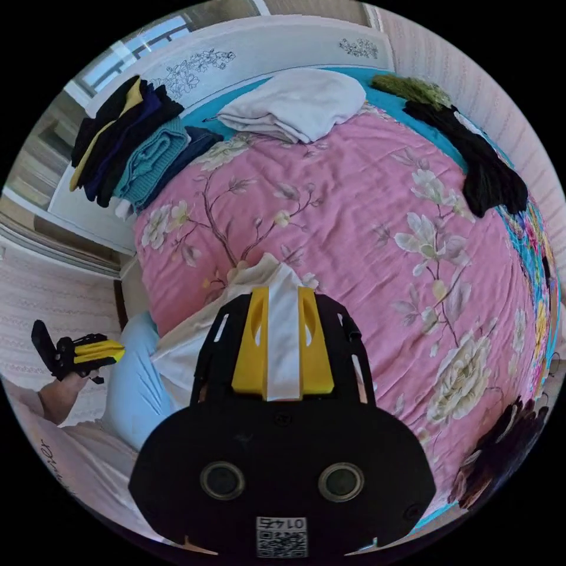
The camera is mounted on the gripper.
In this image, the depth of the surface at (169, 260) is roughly 29.3 centimeters.
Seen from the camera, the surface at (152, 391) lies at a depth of 28.5 centimeters.
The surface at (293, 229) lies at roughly 25.2 centimeters from the camera.
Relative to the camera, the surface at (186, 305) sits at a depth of 27.3 centimeters.
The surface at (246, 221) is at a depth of 26.7 centimeters.
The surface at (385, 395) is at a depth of 19.6 centimeters.
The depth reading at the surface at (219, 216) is 27.9 centimeters.
